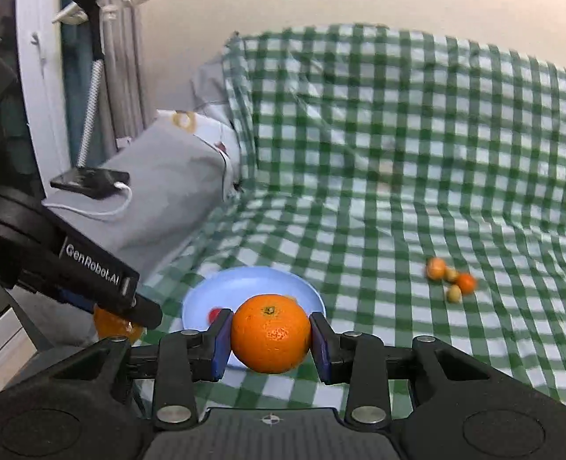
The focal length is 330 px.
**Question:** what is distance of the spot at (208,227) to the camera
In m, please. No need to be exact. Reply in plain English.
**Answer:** The z-distance from the camera to the spot at (208,227) is 0.63 m.

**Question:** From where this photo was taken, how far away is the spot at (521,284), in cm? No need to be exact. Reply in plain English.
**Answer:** The range from the camera to the spot at (521,284) is 51 cm.

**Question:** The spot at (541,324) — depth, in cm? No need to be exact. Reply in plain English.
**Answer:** The camera sees the spot at (541,324) at a depth of 42 cm.

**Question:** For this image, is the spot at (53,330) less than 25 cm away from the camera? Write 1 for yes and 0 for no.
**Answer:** 0

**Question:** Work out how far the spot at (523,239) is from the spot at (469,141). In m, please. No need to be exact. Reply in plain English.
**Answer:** A string stretched from the spot at (523,239) to the spot at (469,141) would measure 0.26 m.

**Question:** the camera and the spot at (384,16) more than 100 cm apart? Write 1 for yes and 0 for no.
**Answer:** 0

